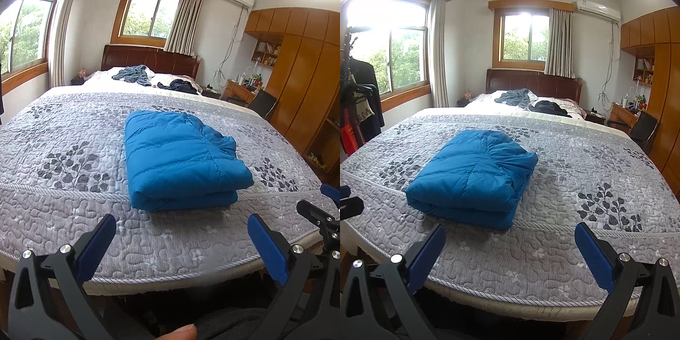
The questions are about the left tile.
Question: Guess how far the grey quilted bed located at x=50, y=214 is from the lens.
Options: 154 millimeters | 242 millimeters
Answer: 242 millimeters

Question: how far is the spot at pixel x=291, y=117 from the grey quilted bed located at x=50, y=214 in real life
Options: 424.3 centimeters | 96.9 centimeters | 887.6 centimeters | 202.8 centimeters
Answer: 202.8 centimeters

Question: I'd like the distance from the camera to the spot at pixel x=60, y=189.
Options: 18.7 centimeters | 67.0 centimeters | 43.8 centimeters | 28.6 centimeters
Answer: 28.6 centimeters

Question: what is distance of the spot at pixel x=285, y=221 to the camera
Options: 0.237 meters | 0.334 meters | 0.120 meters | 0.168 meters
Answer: 0.334 meters

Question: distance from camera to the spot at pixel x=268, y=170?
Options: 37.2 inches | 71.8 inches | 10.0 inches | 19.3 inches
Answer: 19.3 inches

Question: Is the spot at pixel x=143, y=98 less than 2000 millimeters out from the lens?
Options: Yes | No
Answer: Yes

